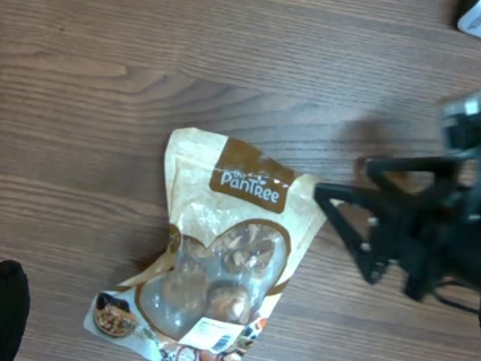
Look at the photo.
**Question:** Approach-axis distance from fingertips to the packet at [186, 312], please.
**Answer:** 176 mm

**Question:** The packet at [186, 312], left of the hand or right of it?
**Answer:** left

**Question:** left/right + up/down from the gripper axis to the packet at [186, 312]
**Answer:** 50 mm to the left / 207 mm down

